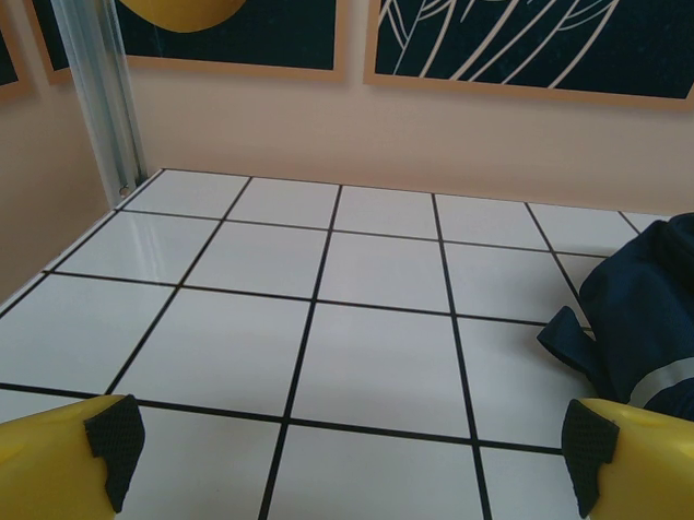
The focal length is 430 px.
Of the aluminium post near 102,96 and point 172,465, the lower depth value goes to point 172,465.
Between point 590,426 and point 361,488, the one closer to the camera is point 590,426.
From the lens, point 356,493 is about 19.8cm away.
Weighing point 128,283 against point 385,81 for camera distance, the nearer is point 128,283.
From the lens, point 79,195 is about 42.7cm away.
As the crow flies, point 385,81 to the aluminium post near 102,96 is 28.7cm.
